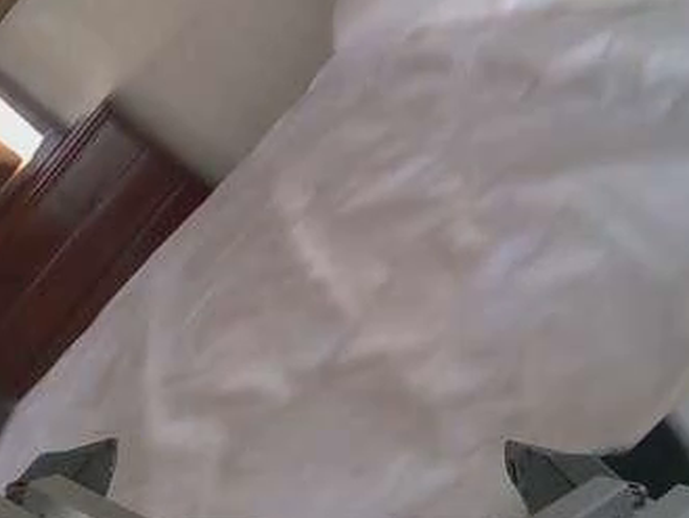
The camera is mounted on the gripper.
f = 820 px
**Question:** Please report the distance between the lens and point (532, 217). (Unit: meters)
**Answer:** The depth is 0.580 metres.

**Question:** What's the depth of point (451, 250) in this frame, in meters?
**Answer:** 0.634 metres, roughly.

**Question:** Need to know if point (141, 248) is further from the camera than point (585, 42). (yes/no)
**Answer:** yes

